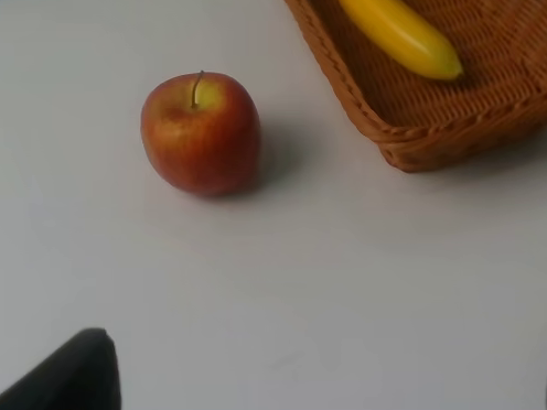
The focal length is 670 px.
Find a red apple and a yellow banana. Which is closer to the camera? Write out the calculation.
Red apple: pixel (200, 133), depth ≈ 42.5 cm
Yellow banana: pixel (393, 6), depth ≈ 52.7 cm
Compare the depths: 42.5 < 52.7
Closer: red apple
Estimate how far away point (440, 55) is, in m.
0.499
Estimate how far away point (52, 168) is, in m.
0.496
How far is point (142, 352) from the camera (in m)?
0.404
